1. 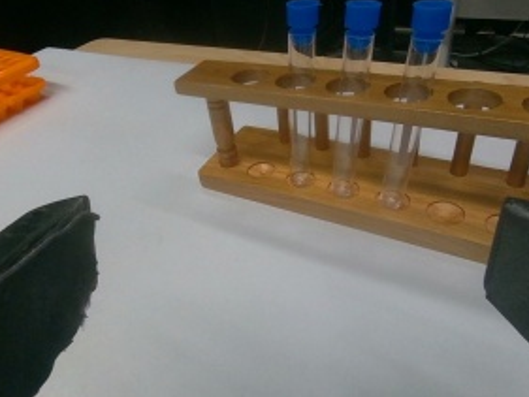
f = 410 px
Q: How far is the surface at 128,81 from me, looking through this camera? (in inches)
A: 18.9
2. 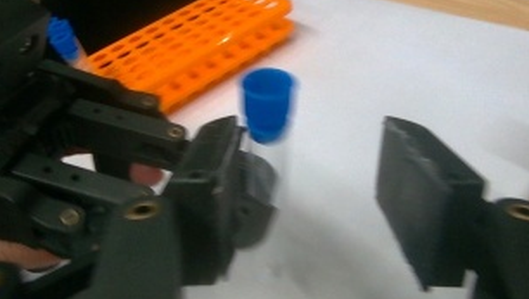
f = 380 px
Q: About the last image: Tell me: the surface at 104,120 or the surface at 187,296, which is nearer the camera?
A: surface at 104,120
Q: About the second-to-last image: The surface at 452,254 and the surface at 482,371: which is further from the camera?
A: surface at 452,254
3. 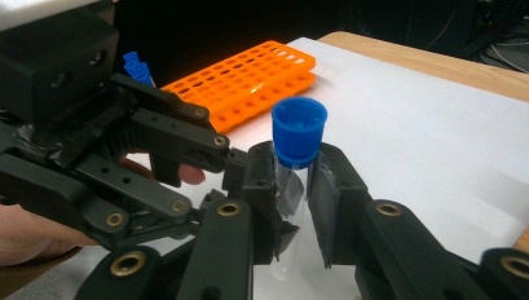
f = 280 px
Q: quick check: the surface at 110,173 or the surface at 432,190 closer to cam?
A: surface at 110,173
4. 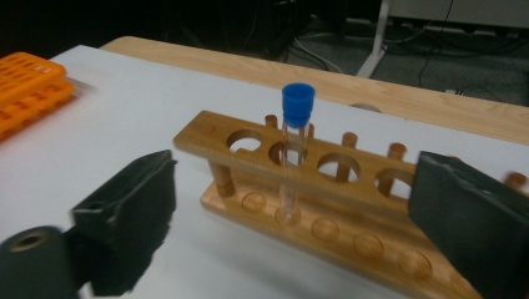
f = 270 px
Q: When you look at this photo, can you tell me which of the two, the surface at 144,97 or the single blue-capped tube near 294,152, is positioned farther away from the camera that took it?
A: surface at 144,97
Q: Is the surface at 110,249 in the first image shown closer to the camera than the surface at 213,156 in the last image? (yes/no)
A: no
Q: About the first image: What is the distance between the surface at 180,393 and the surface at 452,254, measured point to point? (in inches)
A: 6.3
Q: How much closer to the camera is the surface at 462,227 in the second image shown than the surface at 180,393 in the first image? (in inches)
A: 4.5
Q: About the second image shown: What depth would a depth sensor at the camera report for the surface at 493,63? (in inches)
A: 12.6
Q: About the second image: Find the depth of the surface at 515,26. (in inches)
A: 14.9
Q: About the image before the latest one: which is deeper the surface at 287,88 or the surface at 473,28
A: surface at 473,28
